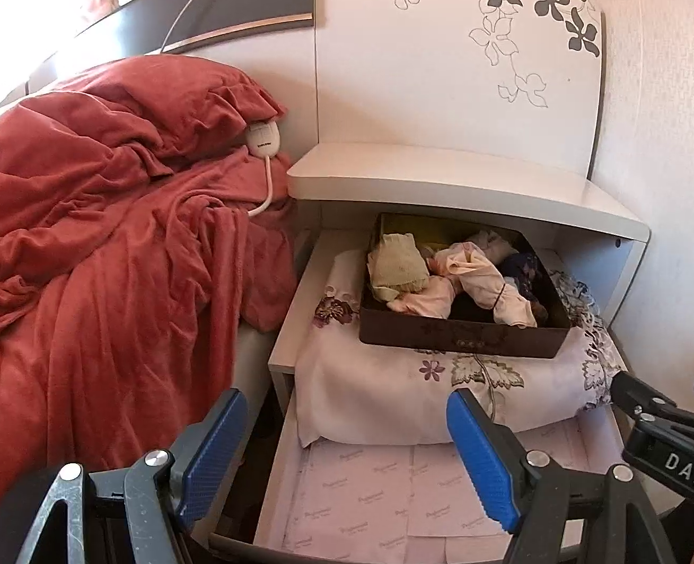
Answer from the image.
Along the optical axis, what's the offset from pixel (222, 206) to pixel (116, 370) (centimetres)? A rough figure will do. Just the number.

-13

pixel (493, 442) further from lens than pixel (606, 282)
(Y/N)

N

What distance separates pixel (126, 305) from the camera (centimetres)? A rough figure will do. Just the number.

22

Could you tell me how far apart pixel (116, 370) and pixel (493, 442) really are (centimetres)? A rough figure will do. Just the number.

25

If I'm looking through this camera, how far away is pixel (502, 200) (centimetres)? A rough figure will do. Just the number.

36

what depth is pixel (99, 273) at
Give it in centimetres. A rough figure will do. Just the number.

21

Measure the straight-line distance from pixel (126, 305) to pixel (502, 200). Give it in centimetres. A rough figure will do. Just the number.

41

